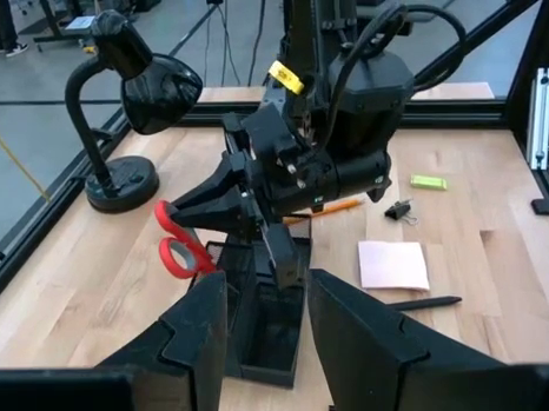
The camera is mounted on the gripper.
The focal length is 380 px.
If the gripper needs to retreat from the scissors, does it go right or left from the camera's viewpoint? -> Right.
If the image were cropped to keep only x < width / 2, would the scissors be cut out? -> No.
